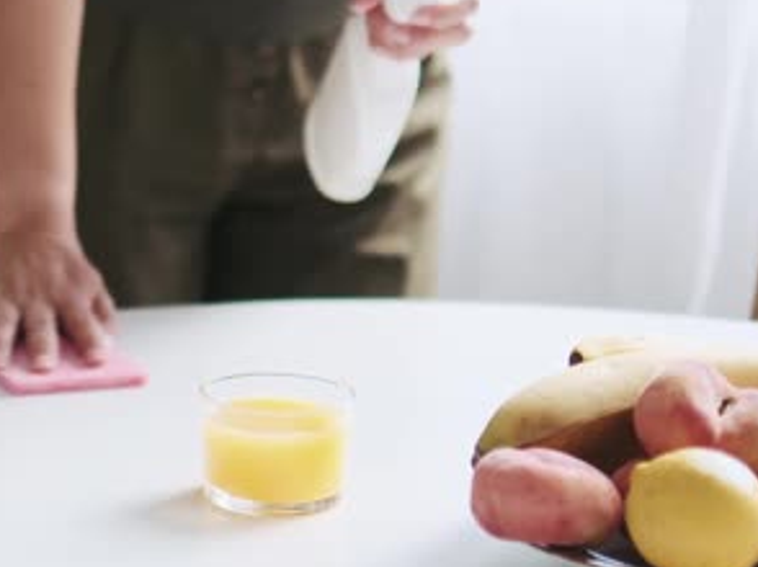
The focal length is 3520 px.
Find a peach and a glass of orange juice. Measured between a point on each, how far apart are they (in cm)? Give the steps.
Peach: at (715, 418), depth ≈ 170.6 cm
Glass of orange juice: at (274, 442), depth ≈ 181.9 cm
Offset in the image plane ≈ 20.8 cm
Depth offset = 181.9 − 170.6 = 11.3 cm
Total distance = √(offset in the image plane² + depth offset²) = √(20.8² + 11.3²) = 23.7 cm
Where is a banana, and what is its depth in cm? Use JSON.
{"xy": [576, 405], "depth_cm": 176.0}
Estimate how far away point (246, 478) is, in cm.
182.1
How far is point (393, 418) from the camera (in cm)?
197.4
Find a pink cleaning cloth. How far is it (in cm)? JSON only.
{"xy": [60, 372], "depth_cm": 203.2}
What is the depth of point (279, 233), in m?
2.410
